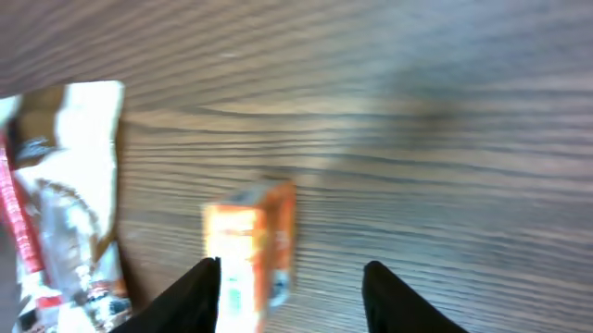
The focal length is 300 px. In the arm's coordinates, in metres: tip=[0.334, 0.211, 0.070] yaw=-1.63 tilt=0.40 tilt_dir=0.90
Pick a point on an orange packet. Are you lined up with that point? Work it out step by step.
Orange packet: at (246, 217)
Spot straight below the gripper: (341, 201)
Offset right in the image ≈ -0.033 m
Offset up in the image ≈ 0.003 m
Image right, in the arm's axes = (cos(yaw), sin(yaw)) = (cos(-1.63), sin(-1.63)) = (-0.059, -0.998)
Image up, in the arm's axes = (-sin(yaw), cos(yaw)) = (0.998, -0.059)
Move = offset right * image right + offset up * image up = -0.033 * (-0.059, -0.998) + 0.003 * (0.998, -0.059) = (0.005, 0.033) m
Target = tip + move = (0.334, 0.211) + (0.005, 0.033) = (0.339, 0.244) m
Length of the move = sqrt(0.005^2 + 0.033^2) = 0.033 m
Lined up (within 0.02 m)? 0.033 >= 0.02, so no
